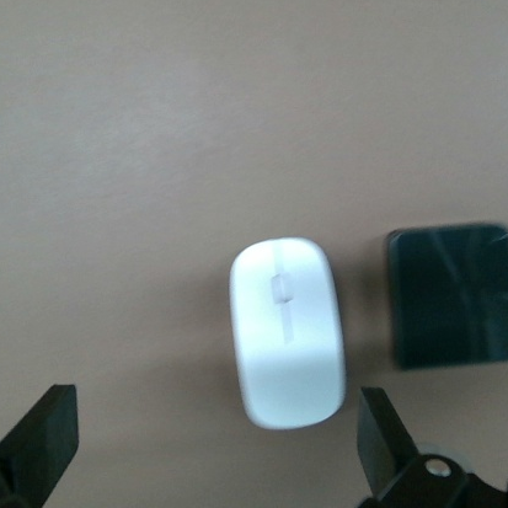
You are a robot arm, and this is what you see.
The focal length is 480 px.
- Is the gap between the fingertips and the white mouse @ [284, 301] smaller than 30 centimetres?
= yes
